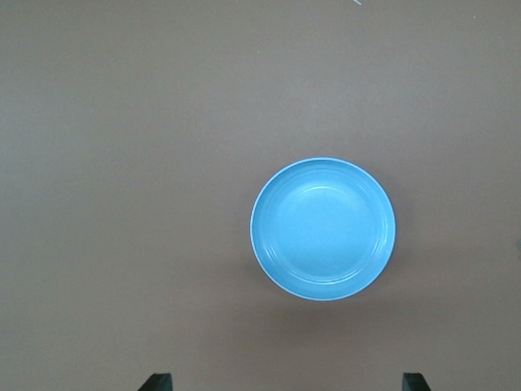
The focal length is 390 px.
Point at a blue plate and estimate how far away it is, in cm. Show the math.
Pixel: (322, 224)
Opposite edges: (251, 229), (395, 229)
Size in the image = 395 - 251 = 144 px
Physical size ≈ 19.5 cm
Depth = focal length · physical size / size in the image = 390 · 19.5 / 144 = 52.8 cm
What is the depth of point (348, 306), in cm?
57.0
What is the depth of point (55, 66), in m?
0.53
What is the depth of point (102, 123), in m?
0.54
